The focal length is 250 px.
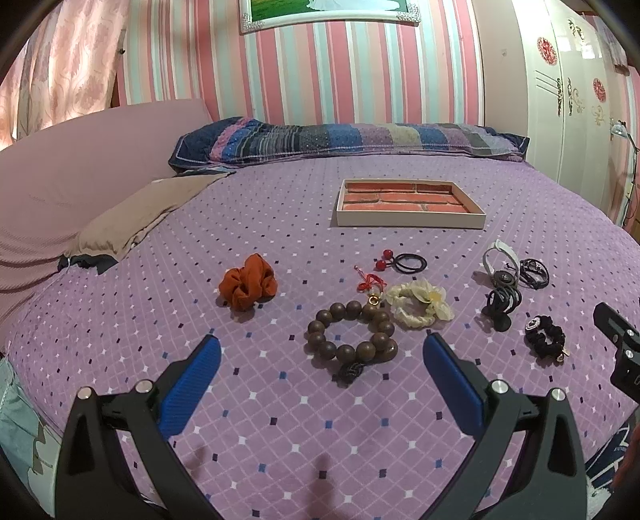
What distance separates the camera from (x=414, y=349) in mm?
248

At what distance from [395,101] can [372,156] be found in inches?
34.38

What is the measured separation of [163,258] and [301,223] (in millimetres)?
324

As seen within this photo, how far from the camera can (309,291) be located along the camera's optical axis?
34.4 cm

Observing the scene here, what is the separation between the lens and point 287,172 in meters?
0.98

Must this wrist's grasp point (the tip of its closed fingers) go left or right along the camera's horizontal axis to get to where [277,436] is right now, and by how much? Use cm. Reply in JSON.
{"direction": "left", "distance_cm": 4.0}

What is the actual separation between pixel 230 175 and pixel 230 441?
113.0 centimetres

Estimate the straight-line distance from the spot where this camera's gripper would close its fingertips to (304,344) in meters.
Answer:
0.15

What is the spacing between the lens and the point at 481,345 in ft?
0.76

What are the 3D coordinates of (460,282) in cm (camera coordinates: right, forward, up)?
(21.0, 32.7, -3.0)

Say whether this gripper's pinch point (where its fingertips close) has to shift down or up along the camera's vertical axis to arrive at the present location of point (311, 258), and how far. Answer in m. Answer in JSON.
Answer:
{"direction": "up", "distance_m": 0.042}

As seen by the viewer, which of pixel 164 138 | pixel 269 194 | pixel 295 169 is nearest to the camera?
pixel 269 194

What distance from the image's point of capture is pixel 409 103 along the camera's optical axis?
1.53 meters

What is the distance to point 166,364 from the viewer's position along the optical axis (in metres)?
0.24

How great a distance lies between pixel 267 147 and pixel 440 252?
113.3 cm

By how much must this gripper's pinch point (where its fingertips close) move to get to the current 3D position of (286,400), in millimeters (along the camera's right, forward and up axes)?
(-33, 86, -103)

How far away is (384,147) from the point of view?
3.791 feet

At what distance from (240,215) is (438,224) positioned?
19.12 inches

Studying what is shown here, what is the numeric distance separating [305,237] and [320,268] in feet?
0.38

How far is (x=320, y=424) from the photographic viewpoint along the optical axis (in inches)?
7.67

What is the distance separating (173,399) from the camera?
63 mm

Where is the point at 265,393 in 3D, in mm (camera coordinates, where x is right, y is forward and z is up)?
(-56, 222, -134)

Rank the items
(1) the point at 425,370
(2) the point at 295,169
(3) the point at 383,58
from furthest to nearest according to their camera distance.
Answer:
(3) the point at 383,58 > (2) the point at 295,169 > (1) the point at 425,370

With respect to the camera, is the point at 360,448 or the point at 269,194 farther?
the point at 269,194

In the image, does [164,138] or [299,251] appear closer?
[299,251]

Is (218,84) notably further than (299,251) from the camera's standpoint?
Yes

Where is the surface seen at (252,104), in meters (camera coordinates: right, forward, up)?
(-0.535, 1.609, 1.249)
